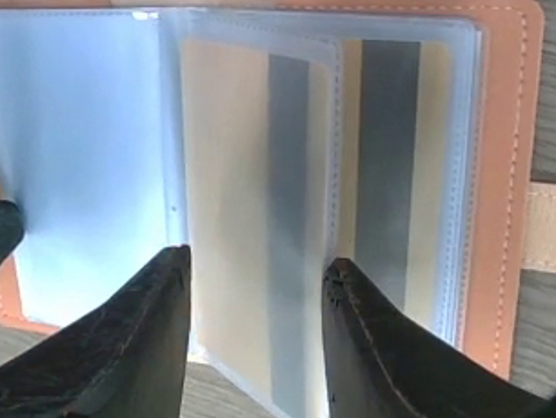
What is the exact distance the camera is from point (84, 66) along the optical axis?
186mm

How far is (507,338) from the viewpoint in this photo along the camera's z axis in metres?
0.17

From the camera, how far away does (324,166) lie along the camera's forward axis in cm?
16.1

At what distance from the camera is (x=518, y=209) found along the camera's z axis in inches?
6.41

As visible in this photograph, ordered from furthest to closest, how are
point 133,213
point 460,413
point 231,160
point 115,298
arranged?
point 133,213 → point 231,160 → point 115,298 → point 460,413

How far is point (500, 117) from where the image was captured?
0.515 ft

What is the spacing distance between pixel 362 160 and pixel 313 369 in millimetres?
52

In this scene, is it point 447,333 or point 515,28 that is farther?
point 447,333

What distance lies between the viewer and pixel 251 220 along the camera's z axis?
6.83 inches

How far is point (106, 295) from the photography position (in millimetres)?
212

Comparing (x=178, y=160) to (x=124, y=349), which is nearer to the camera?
(x=124, y=349)

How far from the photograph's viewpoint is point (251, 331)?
0.18 metres

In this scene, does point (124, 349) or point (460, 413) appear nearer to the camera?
point (460, 413)

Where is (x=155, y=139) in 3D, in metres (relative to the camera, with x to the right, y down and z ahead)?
(-0.032, -0.019, 0.187)

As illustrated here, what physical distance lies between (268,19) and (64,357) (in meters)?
0.10

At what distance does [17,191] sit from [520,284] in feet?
0.47

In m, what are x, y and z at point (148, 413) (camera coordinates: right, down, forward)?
(-0.018, 0.027, 0.096)

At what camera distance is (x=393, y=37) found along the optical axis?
6.10 inches

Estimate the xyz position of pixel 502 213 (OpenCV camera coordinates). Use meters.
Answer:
(0.051, 0.001, 0.164)

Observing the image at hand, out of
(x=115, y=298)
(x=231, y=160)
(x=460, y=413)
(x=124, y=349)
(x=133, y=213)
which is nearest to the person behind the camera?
(x=460, y=413)

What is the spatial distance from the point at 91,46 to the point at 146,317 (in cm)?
10.2

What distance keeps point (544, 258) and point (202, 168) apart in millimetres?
85

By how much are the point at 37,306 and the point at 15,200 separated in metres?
0.04
